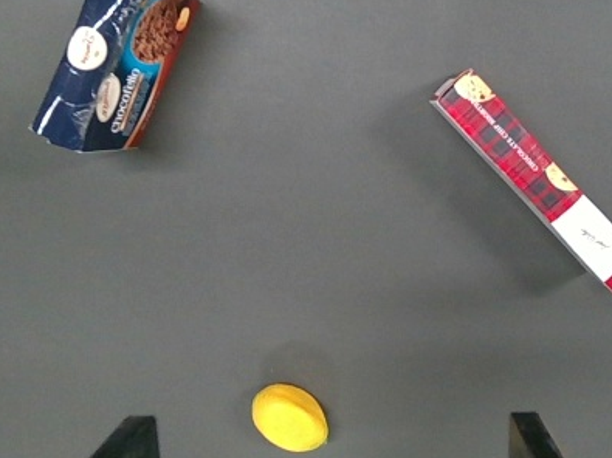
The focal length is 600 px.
Operator: What's the z-distance of the yellow lemon near [290, 418] from the camera? Roughly is fine. Answer in a sentence.
Robot: Measured from the camera, the yellow lemon near [290, 418] is 24 inches away.
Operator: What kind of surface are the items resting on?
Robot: A plain dark grey surface
Operator: Work out how far the blue cookie bag near [109, 51] is from the camera's viewpoint. Roughly is fine. Answer in a sentence.
Robot: The blue cookie bag near [109, 51] is at a depth of 19 inches.
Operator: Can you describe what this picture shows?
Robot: A blue and brown chocolate snack package, a red plaid box with cookies pictured on it, and a yellow lemon-like object lie spread out, with dark gripper tips at the bottom edge.
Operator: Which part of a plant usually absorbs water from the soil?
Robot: The roots usually absorb water from the soil.
